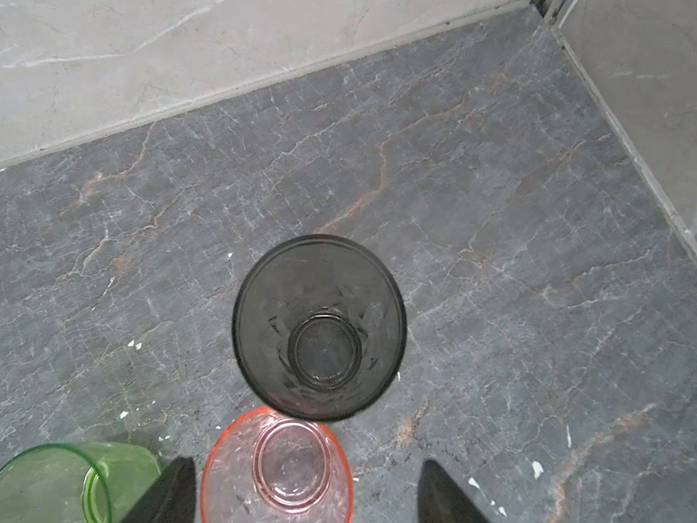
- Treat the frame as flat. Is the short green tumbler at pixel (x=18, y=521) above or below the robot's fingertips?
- The short green tumbler at pixel (x=18, y=521) appears below the robot's fingertips in the frame.
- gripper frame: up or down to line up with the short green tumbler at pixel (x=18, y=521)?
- In the gripper's frame, pointing straight at the short green tumbler at pixel (x=18, y=521) requires the gripper to move down.
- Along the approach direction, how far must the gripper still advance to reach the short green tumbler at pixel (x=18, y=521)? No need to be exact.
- The remaining forward travel before the fingers are even with the short green tumbler at pixel (x=18, y=521) is 8 cm.
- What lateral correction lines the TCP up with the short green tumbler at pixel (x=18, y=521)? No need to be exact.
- Laterally, the short green tumbler at pixel (x=18, y=521) lies away from the gripper tips by 18 cm to the left.
